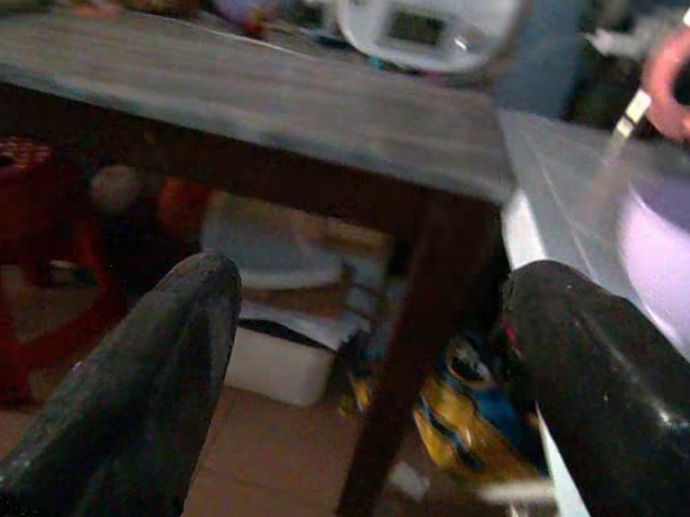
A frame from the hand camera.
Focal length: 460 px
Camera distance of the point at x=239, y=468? 84.4 cm.
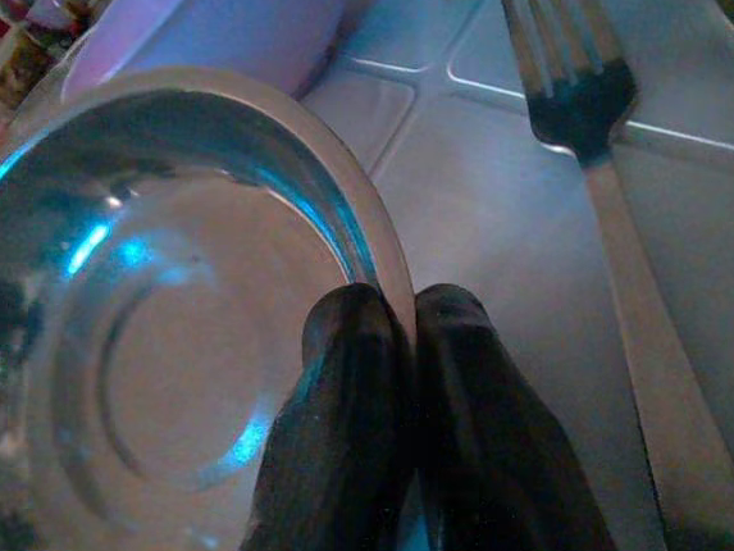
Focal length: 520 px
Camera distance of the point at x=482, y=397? 6.4 cm.
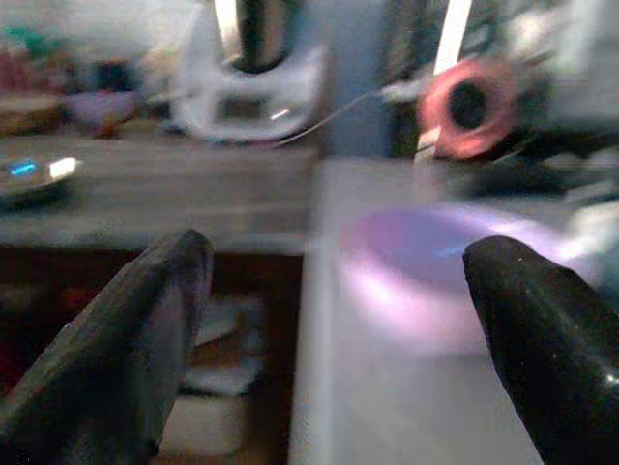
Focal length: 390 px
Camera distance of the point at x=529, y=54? 69.2 cm.
